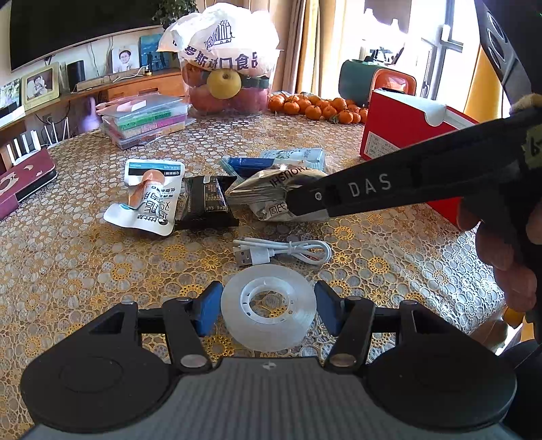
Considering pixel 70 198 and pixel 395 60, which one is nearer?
pixel 70 198

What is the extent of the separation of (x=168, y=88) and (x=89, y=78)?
0.659 m

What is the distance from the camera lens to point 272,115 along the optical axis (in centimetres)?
51.0

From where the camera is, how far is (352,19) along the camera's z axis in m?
1.156

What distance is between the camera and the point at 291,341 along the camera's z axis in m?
0.127

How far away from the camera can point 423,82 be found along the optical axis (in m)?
1.971

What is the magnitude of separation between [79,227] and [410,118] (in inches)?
16.22

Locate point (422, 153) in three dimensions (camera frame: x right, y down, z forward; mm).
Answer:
(47, -22, 65)

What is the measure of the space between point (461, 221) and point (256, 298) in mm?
131

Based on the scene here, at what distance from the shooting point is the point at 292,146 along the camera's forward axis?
0.381m

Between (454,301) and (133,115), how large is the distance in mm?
501

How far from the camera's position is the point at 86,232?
210mm

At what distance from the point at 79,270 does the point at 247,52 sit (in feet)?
1.425

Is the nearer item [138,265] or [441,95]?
[138,265]

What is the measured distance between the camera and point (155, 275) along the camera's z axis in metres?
0.181

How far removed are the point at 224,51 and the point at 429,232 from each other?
429mm

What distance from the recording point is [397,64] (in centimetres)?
157.4

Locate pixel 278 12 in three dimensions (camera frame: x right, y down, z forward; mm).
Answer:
(68, -1338, 1170)

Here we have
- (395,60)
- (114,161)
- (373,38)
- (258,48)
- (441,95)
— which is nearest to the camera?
(114,161)

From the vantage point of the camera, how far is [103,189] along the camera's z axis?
0.884ft

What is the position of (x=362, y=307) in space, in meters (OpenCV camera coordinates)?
(0.037, 0.032, 0.091)

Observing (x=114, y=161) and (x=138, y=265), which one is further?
(x=114, y=161)

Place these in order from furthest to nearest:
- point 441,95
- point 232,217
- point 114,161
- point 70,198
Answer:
1. point 441,95
2. point 114,161
3. point 70,198
4. point 232,217
